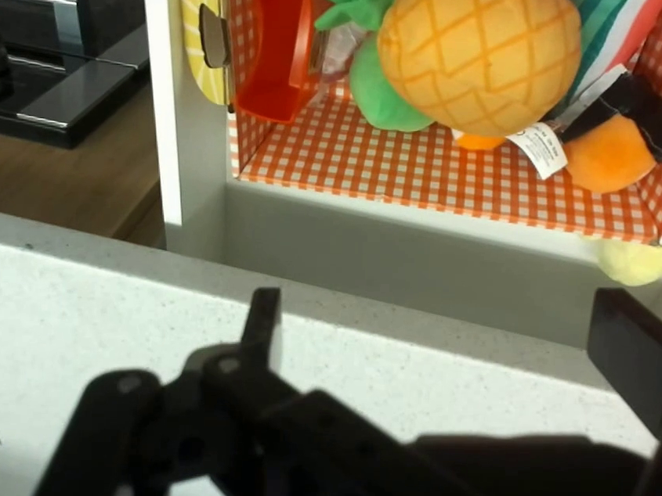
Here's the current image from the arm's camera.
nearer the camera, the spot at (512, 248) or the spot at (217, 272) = The spot at (217, 272)
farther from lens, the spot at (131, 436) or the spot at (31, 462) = The spot at (31, 462)
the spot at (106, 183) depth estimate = 44.6 centimeters
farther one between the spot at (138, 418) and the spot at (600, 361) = The spot at (600, 361)
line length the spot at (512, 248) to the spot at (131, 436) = 38.8 centimeters
